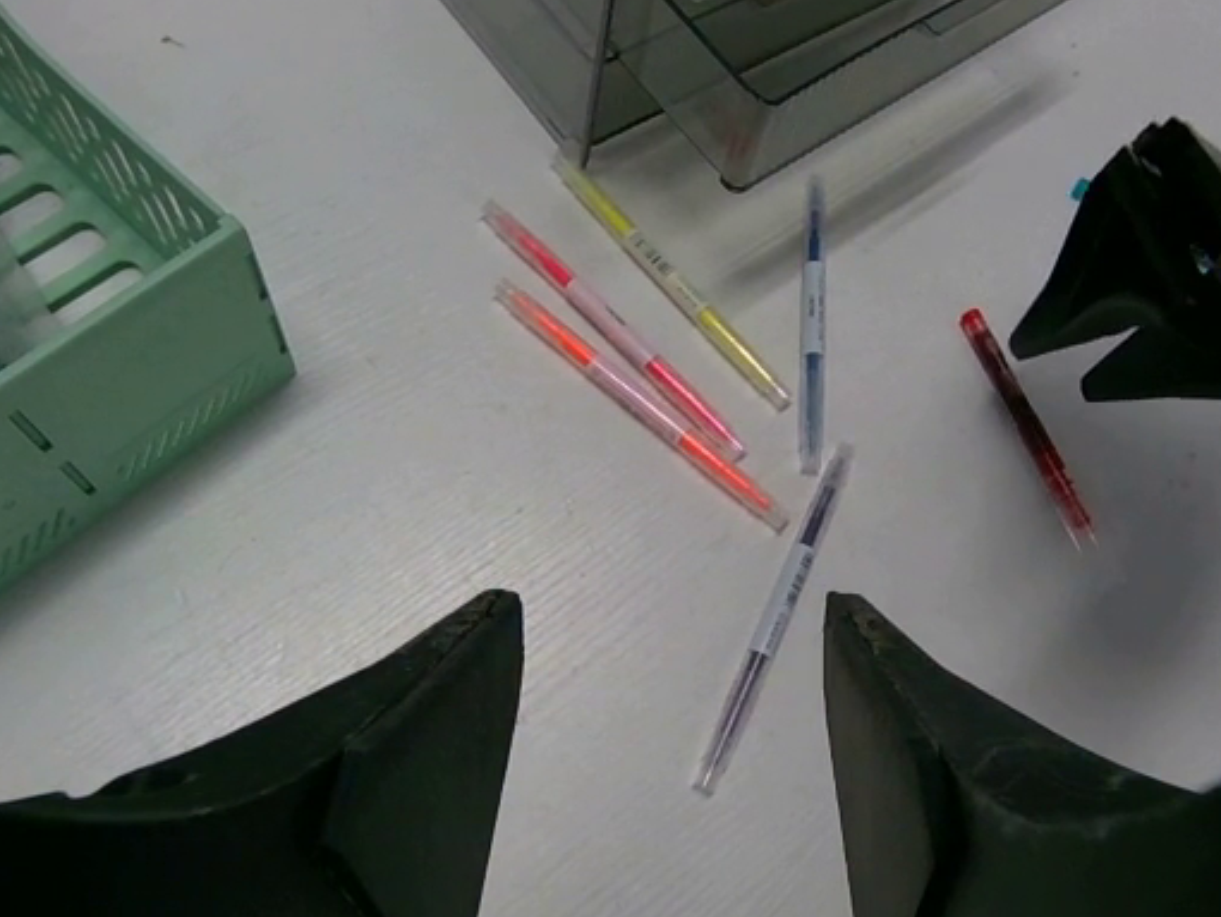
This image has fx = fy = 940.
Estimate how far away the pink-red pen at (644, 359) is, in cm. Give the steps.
Physical size ≈ 15.5 cm
Endpoints: (487, 204), (741, 455)
Size in pixels = √((741 − 487)² + (455 − 204)²) = 357 px
Distance from the camera = focal length × physical size / size in pixels = 940 × 15.5 / 357 = 40.8 cm
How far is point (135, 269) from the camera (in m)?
0.36
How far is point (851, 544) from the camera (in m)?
0.39
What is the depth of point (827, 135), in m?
0.39
